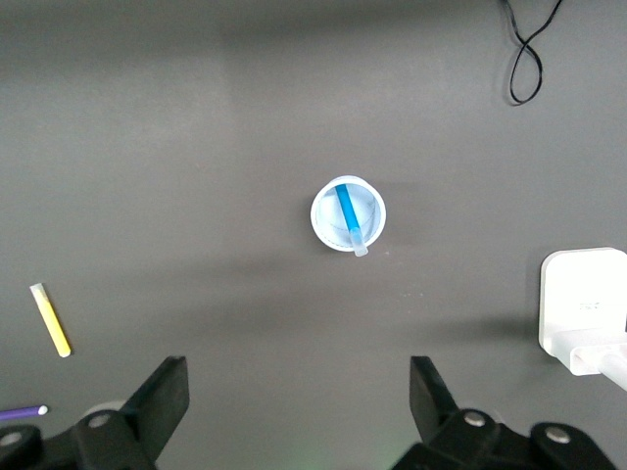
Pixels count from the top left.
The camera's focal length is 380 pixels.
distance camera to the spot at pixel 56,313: 63.1cm
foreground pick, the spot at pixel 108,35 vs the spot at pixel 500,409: the spot at pixel 108,35
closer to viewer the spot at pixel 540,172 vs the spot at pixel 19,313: the spot at pixel 540,172
